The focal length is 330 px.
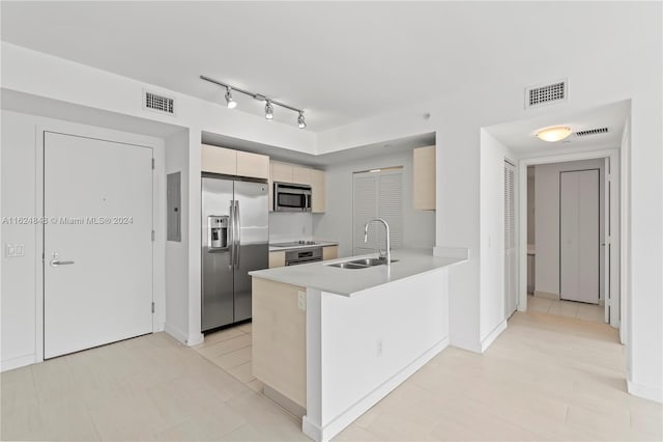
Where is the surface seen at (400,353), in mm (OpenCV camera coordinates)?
(568, 1090, 2723)

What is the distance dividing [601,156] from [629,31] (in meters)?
2.13

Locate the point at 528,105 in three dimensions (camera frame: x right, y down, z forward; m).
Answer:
(1.75, -1.02, 2.92)

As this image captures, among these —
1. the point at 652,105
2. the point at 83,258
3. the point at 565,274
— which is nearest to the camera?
the point at 652,105

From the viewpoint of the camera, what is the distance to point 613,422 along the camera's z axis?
2166 mm

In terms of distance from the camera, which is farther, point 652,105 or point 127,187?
point 127,187

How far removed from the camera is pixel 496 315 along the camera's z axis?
12.2 ft

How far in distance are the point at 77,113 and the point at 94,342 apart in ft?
7.48

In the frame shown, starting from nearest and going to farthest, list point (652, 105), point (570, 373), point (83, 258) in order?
point (652, 105) < point (570, 373) < point (83, 258)

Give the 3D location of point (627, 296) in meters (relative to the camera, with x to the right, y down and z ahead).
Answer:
(2.33, 0.59, 2.61)

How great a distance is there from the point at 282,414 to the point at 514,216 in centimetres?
387

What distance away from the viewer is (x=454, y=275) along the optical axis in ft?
11.3

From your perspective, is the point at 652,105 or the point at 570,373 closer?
the point at 652,105

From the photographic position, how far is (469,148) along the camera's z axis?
10.8ft

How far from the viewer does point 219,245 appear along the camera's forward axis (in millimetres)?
3787

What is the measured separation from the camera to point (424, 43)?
7.89ft

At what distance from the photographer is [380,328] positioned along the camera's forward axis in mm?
2521

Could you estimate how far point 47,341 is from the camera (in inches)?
124

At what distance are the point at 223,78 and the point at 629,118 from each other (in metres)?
3.35

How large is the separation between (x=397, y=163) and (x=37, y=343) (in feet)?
14.7

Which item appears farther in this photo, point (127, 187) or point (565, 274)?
point (565, 274)

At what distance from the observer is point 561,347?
3.40 metres

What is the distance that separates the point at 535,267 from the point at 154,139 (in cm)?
594
